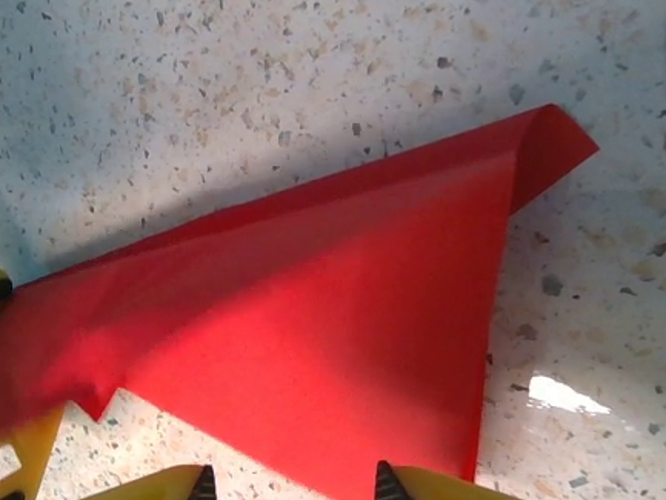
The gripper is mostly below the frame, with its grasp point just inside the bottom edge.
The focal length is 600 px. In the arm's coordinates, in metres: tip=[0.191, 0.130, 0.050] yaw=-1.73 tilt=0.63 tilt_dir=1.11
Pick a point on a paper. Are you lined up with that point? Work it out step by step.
Paper: pixel (317, 311)
Where the gripper would land if lowered vertically: (407, 392)
Error right in the image ≈ -0.020 m
Error up in the image ≈ 0.014 m
Image right, in the arm's axes = (cos(yaw), sin(yaw)) = (cos(-1.73), sin(-1.73)) = (-0.159, -0.987)
Image up, in the arm's axes = (-sin(yaw), cos(yaw)) = (0.987, -0.159)
Move = error right * image right + error up * image up = -0.020 * (-0.159, -0.987) + 0.014 * (0.987, -0.159) = (0.017, 0.018) m
Target = tip + move = (0.191, 0.130) + (0.017, 0.018) = (0.208, 0.148) m
Length of the move = sqrt(0.017^2 + 0.018^2) = 0.025 m
Lined up (within 0.02 m)? 0.025 >= 0.02, so no
